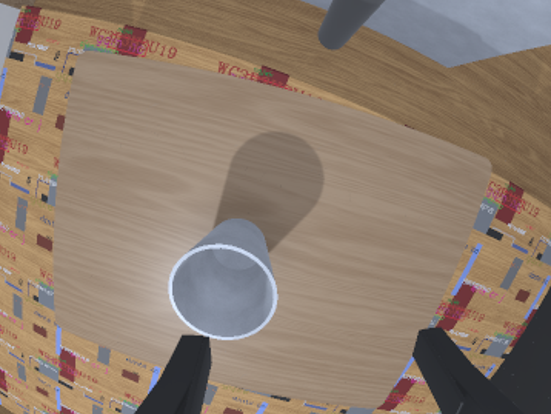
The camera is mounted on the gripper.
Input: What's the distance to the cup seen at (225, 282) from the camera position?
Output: 32.9 cm
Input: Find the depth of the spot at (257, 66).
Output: 30.6 cm
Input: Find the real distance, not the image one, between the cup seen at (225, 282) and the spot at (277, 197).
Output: 9.9 cm
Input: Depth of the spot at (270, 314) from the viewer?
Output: 25.2 cm
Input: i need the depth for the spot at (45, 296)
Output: 37.6 cm
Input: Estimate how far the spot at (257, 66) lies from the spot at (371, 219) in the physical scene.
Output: 19.0 cm
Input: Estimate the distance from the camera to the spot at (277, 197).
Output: 33.8 cm
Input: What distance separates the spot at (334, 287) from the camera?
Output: 36.3 cm
